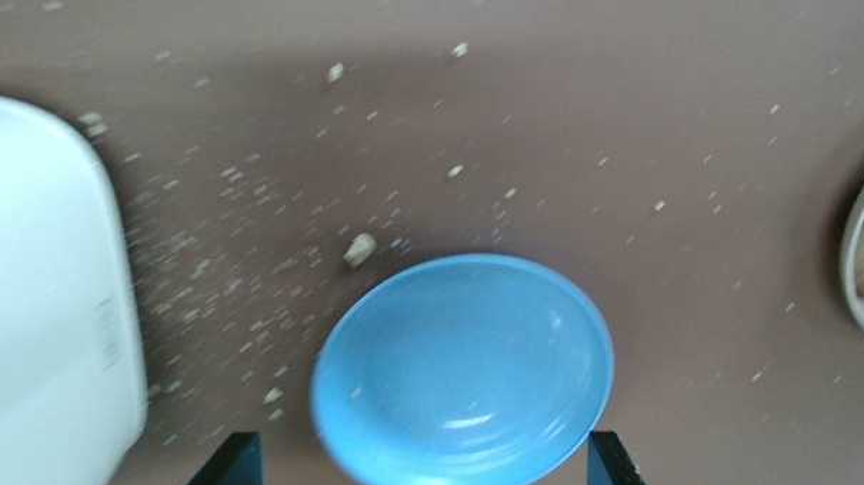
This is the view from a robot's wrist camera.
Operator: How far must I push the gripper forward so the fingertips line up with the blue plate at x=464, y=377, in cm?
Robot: 22 cm
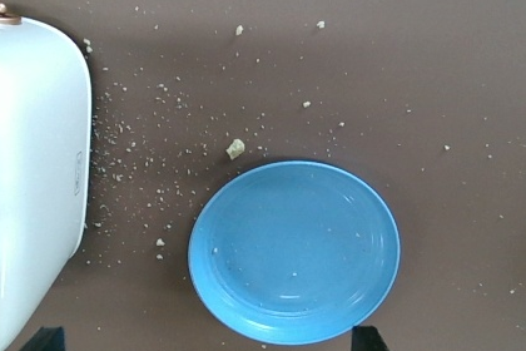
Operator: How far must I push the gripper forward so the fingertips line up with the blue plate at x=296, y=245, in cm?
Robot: 30 cm
